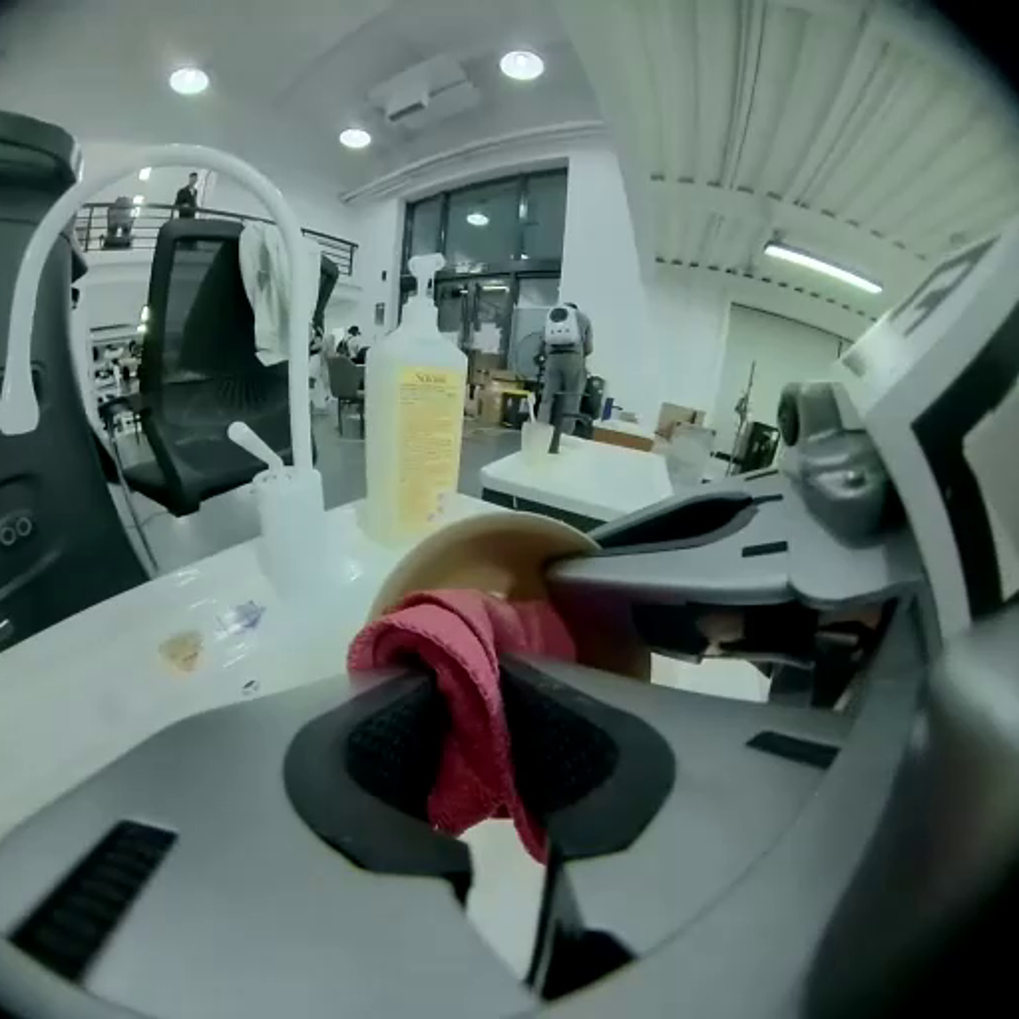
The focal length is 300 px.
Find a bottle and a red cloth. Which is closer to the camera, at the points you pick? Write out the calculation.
Bottle: pixel (416, 369), depth ≈ 27.1 cm
Red cloth: pixel (456, 631), depth ≈ 9.2 cm
Comparison: 9.2 < 27.1
Closer: red cloth
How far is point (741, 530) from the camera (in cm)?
7.8
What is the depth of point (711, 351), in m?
3.249
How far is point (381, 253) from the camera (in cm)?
490.7
